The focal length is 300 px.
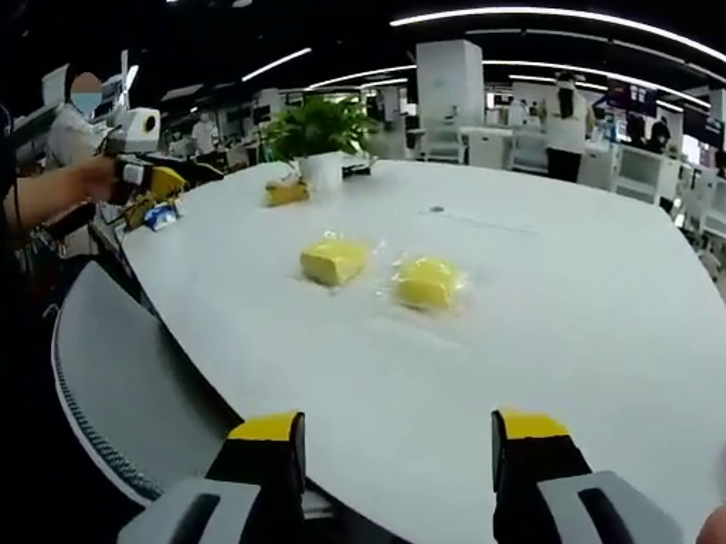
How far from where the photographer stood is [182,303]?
1.537 ft

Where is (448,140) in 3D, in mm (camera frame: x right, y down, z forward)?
(998, -1600, 3272)

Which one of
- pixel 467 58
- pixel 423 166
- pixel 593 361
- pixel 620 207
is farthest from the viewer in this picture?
pixel 467 58

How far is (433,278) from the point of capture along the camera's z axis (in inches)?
14.51

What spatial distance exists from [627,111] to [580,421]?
343.0 cm

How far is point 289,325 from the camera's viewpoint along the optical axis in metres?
0.385

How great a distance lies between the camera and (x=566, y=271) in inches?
16.03

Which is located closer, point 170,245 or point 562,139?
point 170,245

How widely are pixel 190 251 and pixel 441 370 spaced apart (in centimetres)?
68.0

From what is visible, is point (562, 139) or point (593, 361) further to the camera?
point (562, 139)

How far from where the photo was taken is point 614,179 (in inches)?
69.35

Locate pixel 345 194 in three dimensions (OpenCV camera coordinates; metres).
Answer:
(-0.057, -0.238, 0.902)

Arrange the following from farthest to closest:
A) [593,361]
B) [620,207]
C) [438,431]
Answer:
1. [620,207]
2. [593,361]
3. [438,431]

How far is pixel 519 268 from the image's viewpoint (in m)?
0.431

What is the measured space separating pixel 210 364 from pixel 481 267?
419mm

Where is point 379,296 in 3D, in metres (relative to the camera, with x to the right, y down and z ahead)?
(0.022, 0.034, 0.415)

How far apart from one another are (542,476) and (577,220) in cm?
73.1

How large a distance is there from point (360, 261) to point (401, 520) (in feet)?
1.228

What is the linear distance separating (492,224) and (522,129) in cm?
295.0

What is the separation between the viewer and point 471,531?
5.59 inches

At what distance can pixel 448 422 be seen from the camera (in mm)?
232

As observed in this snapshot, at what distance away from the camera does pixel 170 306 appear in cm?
46.6
